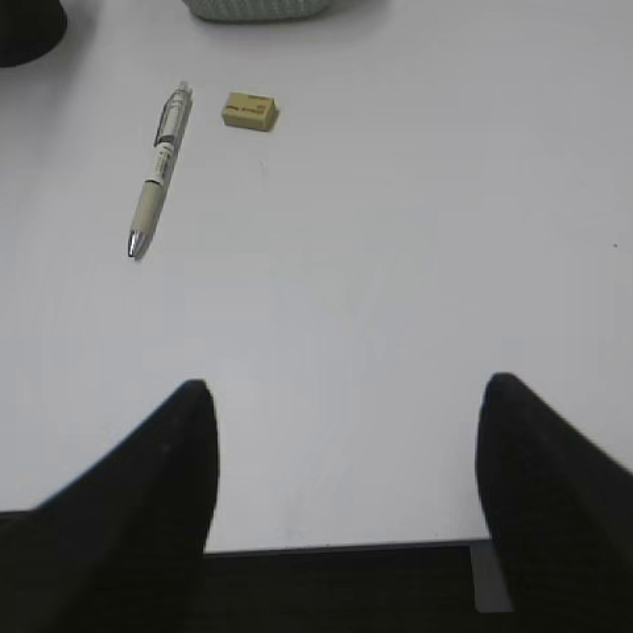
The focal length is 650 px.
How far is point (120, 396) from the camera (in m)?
0.35
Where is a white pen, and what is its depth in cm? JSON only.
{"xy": [176, 111], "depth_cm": 44.5}
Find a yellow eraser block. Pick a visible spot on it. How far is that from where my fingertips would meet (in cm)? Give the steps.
Where the fingertips would meet: at (350, 427), depth ~ 12.1 cm
Yellow eraser block: at (245, 111), depth ~ 42.9 cm
Ahead = object depth - fingertip depth = 42.9 - 12.1 = 30.8 cm
Right of the fingertips ~ -7.2 cm
Down from the fingertips ~ -14.5 cm
Distance = sqrt(ahead**2 + right**2 + down**2) = sqrt(30.8**2 + (-7.2)**2 + (-14.5)**2) = 34.8 cm
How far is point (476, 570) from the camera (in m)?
0.33
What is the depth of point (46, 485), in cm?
32.6
